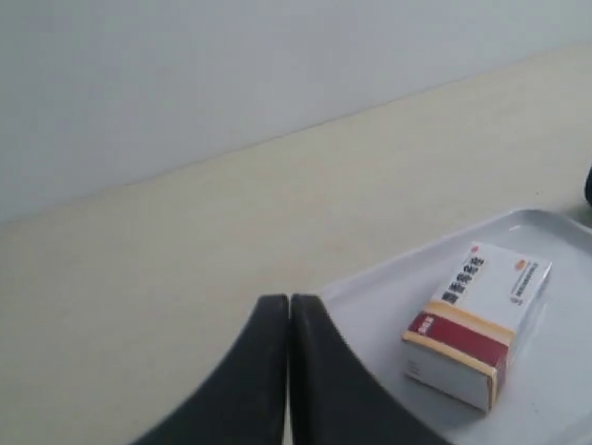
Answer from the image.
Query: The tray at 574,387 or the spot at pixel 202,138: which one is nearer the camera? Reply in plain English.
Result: Should be the tray at 574,387.
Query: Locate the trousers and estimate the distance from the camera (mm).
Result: No trousers in view, so I can't say.
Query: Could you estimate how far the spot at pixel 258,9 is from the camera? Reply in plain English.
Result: That's 592 mm.
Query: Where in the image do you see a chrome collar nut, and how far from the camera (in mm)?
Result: There isn't a chrome collar nut in this view.
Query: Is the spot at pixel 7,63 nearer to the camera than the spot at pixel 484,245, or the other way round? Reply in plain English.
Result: The spot at pixel 484,245, I think.
